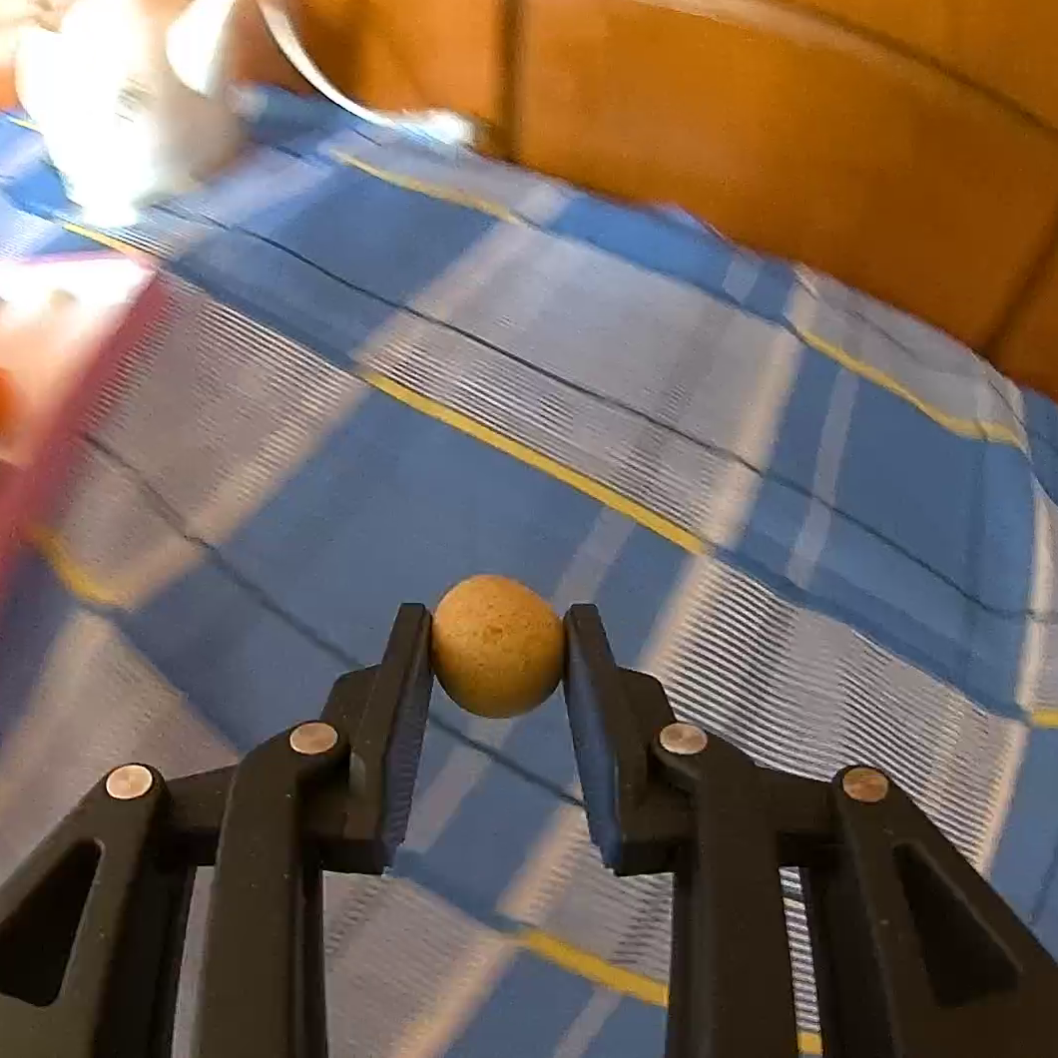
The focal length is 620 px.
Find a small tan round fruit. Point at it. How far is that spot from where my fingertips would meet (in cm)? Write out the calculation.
Where the fingertips would meet: pixel (501, 626), depth ~ 12.9 cm
Small tan round fruit: pixel (500, 660), depth ~ 10.4 cm
Forward = object depth - fingertip depth = 10.4 - 12.9 = -2.5 cm
Right of the fingertips ~ 0.0 cm
Down from the fingertips ~ -0.1 cm
Straight-line distance = sqrt(forward**2 + right**2 + down**2) = sqrt((-2.5)**2 + 0.0**2 + (-0.1)**2) = 2.5 cm
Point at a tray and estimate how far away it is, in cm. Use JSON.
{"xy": [11, 480], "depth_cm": 21.3}
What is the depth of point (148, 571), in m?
0.218
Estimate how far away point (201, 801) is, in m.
0.067
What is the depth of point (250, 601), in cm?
21.9
